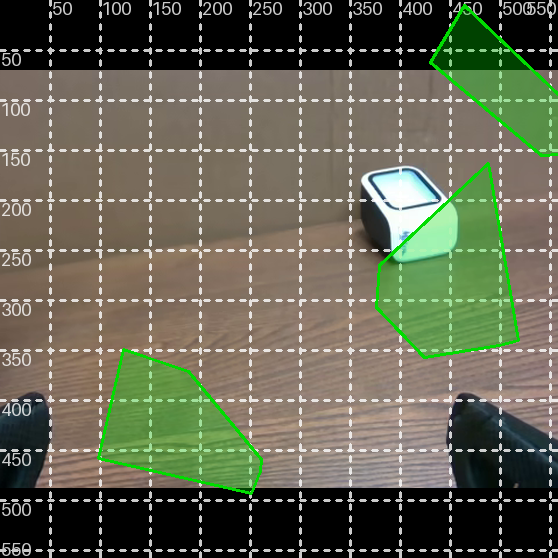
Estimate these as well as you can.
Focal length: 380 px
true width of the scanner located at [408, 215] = 0.12 m
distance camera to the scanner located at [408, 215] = 0.46 m
